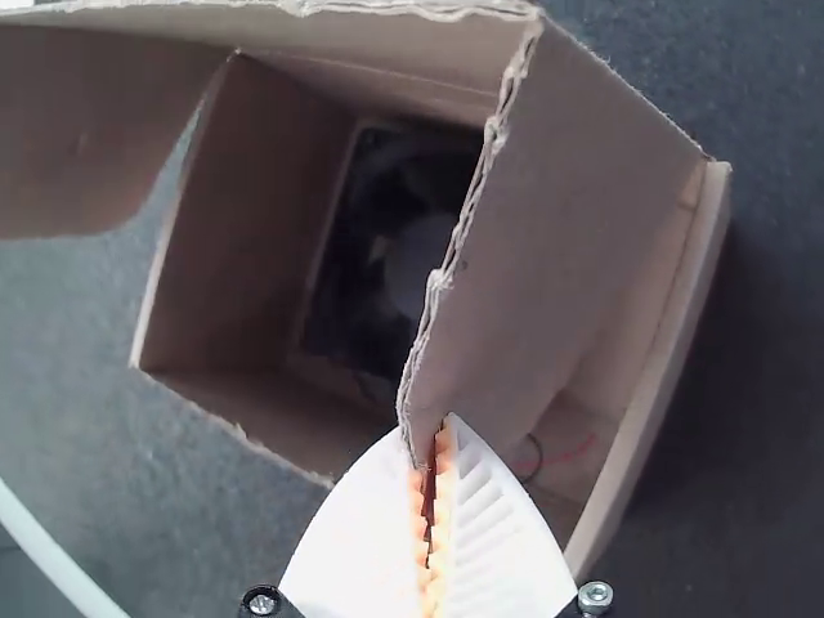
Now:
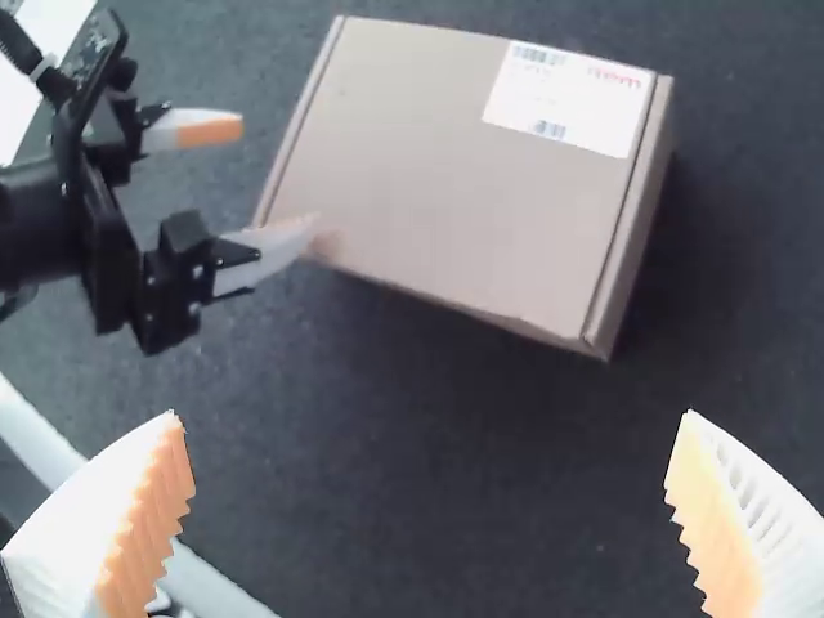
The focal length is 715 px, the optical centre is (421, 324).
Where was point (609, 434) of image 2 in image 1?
[628, 592]
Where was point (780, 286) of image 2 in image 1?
out of view
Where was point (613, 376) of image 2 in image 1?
[636, 522]
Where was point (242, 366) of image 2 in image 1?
[196, 478]
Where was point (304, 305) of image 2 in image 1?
hidden
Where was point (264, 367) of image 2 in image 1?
[218, 482]
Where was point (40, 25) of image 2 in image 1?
out of view
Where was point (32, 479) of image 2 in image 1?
[25, 564]
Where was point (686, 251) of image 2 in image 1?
[743, 347]
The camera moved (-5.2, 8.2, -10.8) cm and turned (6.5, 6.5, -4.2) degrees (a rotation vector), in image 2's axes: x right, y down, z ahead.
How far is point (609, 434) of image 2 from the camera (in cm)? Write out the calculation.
Match in image 1: (628, 592)
Lens distortion: too large to triangulate
Depth by eye: about 35.2 cm
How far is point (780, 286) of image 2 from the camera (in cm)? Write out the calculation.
Match in image 1: out of view, so can't triangulate
Depth by eye: about 33.3 cm
